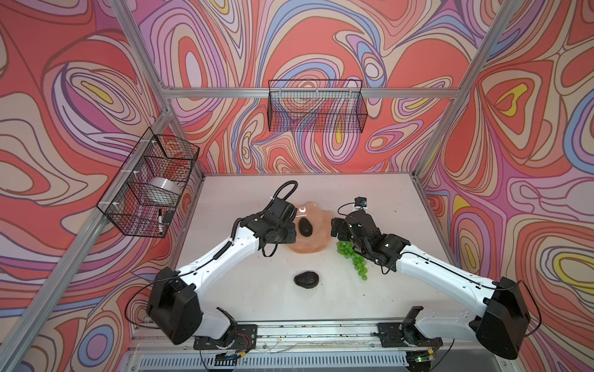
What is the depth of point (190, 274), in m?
0.438
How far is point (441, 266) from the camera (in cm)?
49.3
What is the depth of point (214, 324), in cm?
57.5
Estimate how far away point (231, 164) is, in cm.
122.4
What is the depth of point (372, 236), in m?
0.603
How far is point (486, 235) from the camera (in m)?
0.814
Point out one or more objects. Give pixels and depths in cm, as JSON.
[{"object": "black vent grille strip", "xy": [376, 360], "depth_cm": 71.6}]
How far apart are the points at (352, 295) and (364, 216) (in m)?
0.395
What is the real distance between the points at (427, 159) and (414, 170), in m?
0.092
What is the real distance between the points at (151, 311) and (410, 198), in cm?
112.5
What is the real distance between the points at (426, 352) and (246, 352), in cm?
57.4
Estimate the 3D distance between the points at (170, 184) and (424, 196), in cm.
119.4
